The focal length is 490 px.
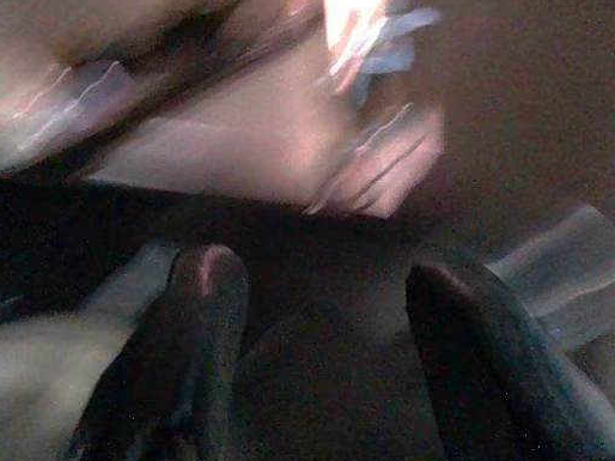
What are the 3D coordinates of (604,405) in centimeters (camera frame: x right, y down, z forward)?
(3.7, 2.2, 6.2)

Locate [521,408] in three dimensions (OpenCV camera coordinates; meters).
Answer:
(0.027, 0.022, 0.062)

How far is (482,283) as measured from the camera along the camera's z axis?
0.262 ft

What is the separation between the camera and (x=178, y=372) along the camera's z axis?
6.3cm

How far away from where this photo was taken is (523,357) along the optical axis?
6.6 cm

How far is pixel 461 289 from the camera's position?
3.13 inches

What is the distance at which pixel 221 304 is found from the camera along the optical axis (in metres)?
0.078

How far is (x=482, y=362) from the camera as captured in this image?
0.070m

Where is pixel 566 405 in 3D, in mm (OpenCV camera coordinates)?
(32, 21, 61)

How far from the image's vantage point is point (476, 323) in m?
0.073

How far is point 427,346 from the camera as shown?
0.302ft

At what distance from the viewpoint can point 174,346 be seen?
0.066m
